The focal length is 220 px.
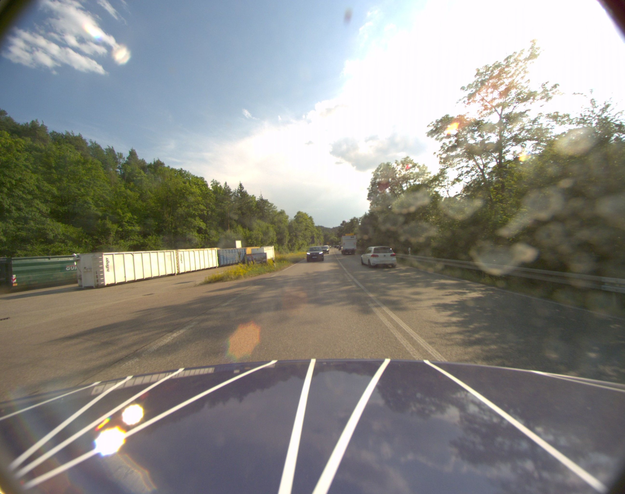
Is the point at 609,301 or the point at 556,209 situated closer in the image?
the point at 609,301

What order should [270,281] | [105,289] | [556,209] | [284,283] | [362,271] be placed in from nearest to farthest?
[556,209], [284,283], [270,281], [362,271], [105,289]

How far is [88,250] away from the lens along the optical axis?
3101cm

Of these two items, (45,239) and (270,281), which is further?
(45,239)

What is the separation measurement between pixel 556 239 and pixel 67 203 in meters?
52.3

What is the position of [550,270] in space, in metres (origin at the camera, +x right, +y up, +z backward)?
(7.75, -0.69, -7.18)

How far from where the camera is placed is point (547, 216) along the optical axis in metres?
7.10

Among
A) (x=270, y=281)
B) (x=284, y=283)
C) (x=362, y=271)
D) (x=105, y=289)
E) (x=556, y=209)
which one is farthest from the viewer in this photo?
(x=105, y=289)

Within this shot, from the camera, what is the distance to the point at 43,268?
17.2 metres

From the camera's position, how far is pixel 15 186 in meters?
25.8

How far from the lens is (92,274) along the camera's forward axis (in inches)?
626

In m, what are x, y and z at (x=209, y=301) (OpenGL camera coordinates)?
(-3.70, -1.83, -7.77)

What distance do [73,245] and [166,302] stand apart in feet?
110

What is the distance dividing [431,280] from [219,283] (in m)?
11.5

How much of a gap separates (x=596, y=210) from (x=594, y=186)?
229 cm

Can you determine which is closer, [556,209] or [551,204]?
[551,204]

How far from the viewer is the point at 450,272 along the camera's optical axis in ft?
37.6

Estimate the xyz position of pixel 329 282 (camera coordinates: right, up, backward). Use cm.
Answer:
(70, -150, -1008)

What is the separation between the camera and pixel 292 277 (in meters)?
12.2

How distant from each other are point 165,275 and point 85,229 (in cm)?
2572

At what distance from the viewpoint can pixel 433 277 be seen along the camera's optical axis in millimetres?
10569

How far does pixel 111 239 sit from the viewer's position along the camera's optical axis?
31.4 m

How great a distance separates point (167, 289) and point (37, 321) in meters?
6.02
